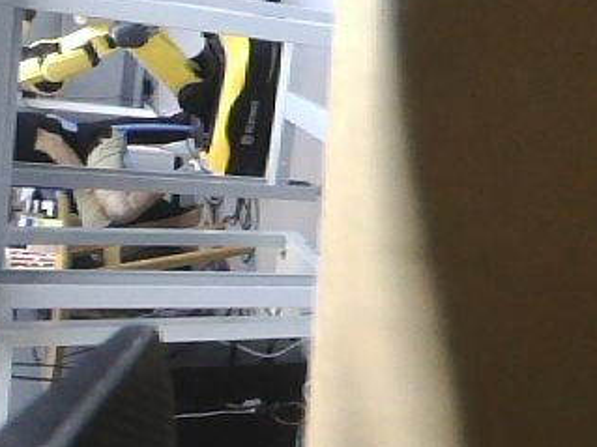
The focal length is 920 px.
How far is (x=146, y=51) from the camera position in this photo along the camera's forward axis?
3.69 meters

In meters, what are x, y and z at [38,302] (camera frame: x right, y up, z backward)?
(-0.549, -0.163, -2.087)

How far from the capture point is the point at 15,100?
1.91 meters

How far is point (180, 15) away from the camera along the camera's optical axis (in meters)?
1.96

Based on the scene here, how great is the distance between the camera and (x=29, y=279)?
210.0 cm

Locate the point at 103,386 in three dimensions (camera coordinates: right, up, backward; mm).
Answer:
(-20, -17, -102)

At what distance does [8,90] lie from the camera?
187.4cm

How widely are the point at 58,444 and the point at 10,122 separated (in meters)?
1.91

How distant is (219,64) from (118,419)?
12.116 feet

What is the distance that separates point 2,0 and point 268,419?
140.2cm

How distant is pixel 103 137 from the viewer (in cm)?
445.1

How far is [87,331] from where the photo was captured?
2247 mm

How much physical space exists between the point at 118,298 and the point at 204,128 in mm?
1680

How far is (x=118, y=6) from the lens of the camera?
1.91 metres

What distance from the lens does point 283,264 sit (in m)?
3.40

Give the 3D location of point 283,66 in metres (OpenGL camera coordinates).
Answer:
(-0.055, 0.567, -3.321)
